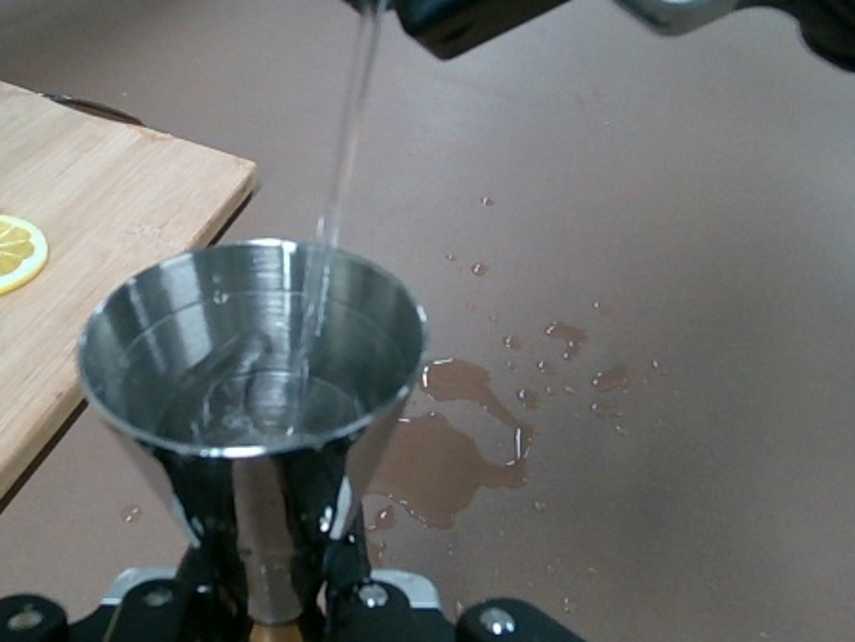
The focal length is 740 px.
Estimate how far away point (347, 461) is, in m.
0.096
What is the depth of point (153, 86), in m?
0.548
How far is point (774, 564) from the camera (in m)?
0.320
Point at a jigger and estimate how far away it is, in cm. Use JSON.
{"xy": [267, 425], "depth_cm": 12.9}
